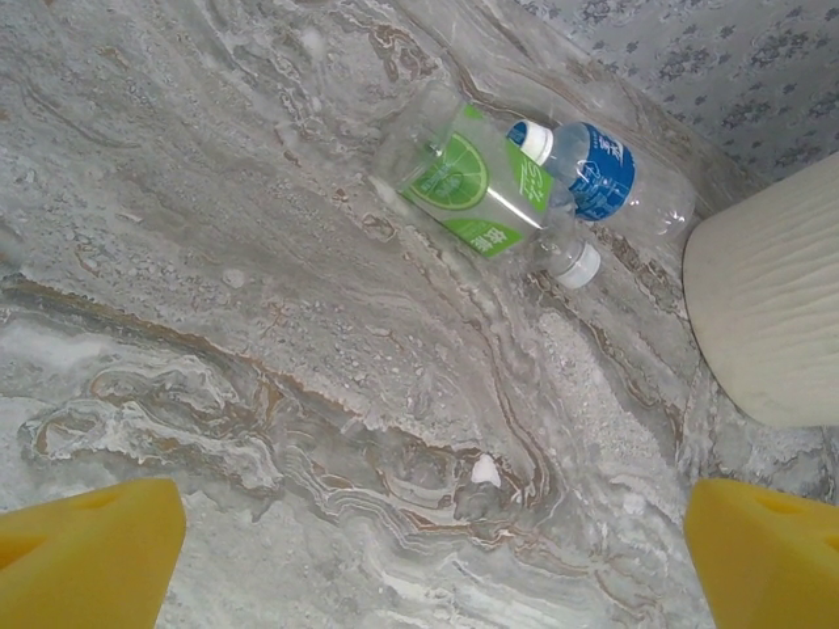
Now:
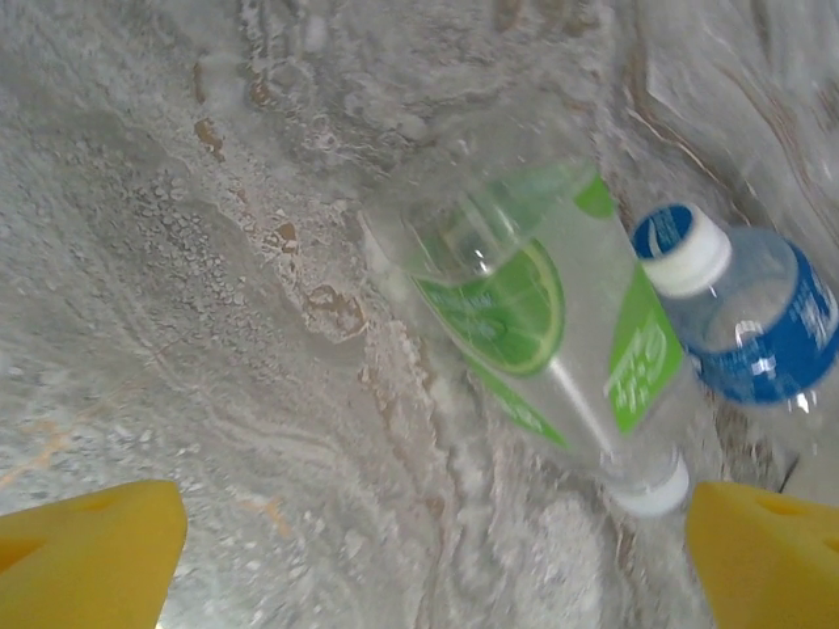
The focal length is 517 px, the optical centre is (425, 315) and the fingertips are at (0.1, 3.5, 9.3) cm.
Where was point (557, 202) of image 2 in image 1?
[457, 116]
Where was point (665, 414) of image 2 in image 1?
[563, 217]
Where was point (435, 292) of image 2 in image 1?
[424, 182]
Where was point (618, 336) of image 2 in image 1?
[513, 167]
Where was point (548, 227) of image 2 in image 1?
[458, 125]
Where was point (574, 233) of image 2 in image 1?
[471, 126]
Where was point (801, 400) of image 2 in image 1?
[634, 200]
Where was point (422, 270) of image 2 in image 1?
[412, 172]
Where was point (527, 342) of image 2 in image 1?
[474, 180]
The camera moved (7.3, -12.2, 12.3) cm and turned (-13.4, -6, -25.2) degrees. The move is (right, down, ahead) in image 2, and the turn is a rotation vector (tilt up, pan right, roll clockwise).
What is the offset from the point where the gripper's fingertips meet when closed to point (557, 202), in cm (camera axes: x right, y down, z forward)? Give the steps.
Match in image 1: (457, 116)
Lens distortion: small
With the camera's turn undone = (457, 116) rotated by (13.4, 6, 25.2) degrees = (641, 10)
Shift in y = 10 − 202 = -192 px
Pixels from centre = 10 − 315 = -305 px
Depth = (focal length × move down − pixels from centre × move ahead) / shift = (517 × (-12.2) − (-305) × 12.3) / (-192) = (-6307.4 − (-3751.5)) / (-192) = -2555.9 / (-192) = 13.3 cm
Right of the camera = (x − centre x) × depth / focal length = (557 − 425) × 13.3 / 517 = 3.4 cm
Down from the camera = (y − centre y) × depth / focal length = (202 − 315) × 13.3 / 517 = -2.9 cm
Offset = (right, down, depth) − fingertips = (3.4, -2.9, 13.3) − (0.1, 3.5, 9.3) = (3.3, -6.4, 4.0) cm
Would closing now pinch that exact spot? no
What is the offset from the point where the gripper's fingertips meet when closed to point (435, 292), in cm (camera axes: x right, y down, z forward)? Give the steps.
Match in image 1: (424, 182)
Lens distortion: small
With the camera's turn undone = (424, 182) rotated by (13.4, 6, 25.2) degrees = (570, 70)
Shift in y = 70 − 292 = -222 px
Pixels from centre = 70 − 315 = -245 px
Depth = (focal length × move down − pixels from centre × move ahead) / shift = (517 × (-12.2) − (-245) × 12.3) / (-222) = (-6307.4 − (-3013.5)) / (-222) = -3293.9 / (-222) = 14.8 cm
Right of the camera = (x − centre x) × depth / focal length = (435 − 425) × 14.8 / 517 = 0.3 cm
Down from the camera = (y − centre y) × depth / focal length = (292 − 315) × 14.8 / 517 = -0.7 cm
Offset = (right, down, depth) − fingertips = (0.3, -0.7, 14.8) − (0.1, 3.5, 9.3) = (0.2, -4.2, 5.5) cm
Would closing now pinch that exact spot? no
